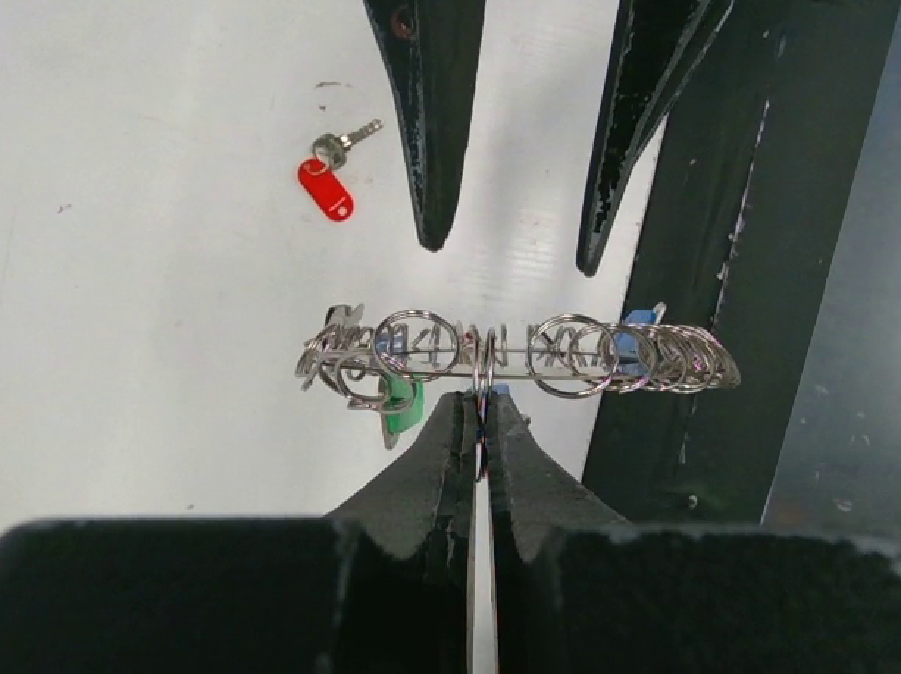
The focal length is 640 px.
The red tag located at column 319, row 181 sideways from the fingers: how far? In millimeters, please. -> 119 to the left
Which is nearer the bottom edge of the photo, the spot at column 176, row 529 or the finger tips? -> the spot at column 176, row 529
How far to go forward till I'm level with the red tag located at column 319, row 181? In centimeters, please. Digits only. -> 27.9
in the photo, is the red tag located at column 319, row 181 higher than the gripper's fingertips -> yes
